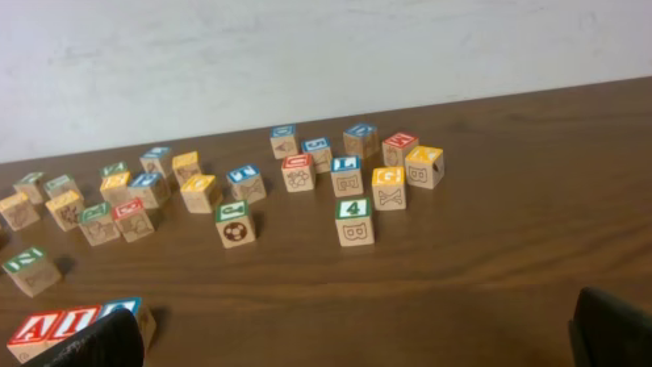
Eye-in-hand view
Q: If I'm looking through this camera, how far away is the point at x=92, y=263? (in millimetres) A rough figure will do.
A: about 425 millimetres
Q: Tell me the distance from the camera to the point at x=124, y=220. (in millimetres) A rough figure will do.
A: about 432 millimetres
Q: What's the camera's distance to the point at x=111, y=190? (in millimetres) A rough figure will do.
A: about 493 millimetres
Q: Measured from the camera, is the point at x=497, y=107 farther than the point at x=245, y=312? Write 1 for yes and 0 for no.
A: 1
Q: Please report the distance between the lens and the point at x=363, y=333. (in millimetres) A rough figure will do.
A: about 296 millimetres
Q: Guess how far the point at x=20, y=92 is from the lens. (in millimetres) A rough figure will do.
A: about 643 millimetres
